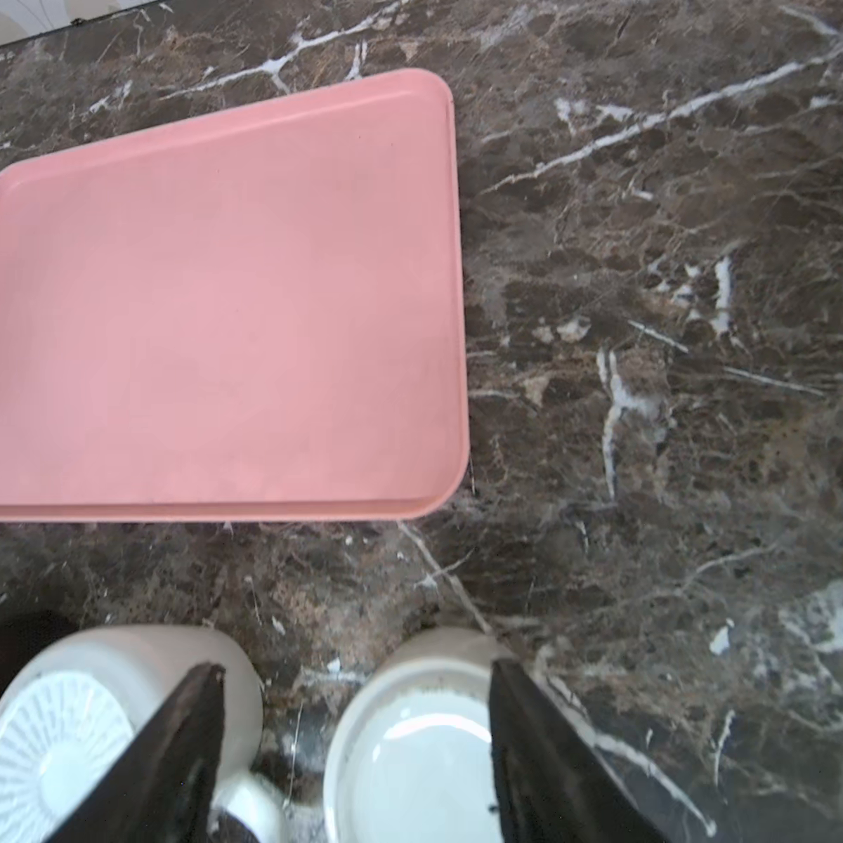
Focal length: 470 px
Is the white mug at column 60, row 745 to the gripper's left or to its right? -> For the white mug at column 60, row 745, it's left.
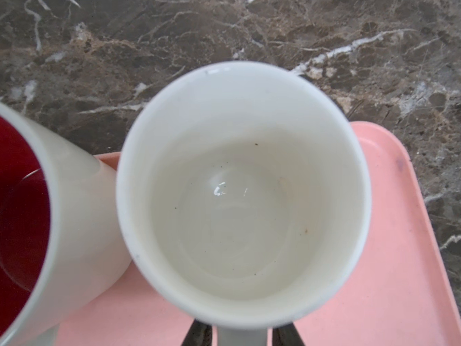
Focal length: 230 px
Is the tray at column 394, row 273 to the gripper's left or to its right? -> For the tray at column 394, row 273, it's right.
